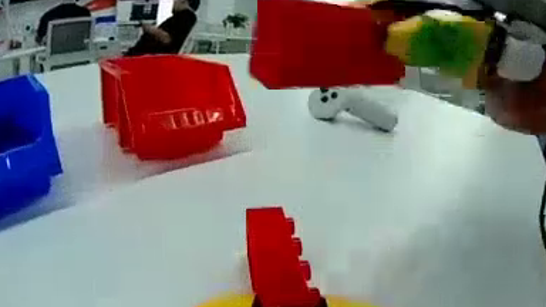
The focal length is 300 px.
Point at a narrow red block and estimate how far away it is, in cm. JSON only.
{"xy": [277, 270], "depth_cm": 11.3}
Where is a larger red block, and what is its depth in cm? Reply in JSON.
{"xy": [322, 43], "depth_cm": 9.1}
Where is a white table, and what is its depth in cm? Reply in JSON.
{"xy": [87, 263], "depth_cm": 13.6}
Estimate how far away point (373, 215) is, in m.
0.21
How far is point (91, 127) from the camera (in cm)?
31.5
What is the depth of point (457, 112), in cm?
65.4
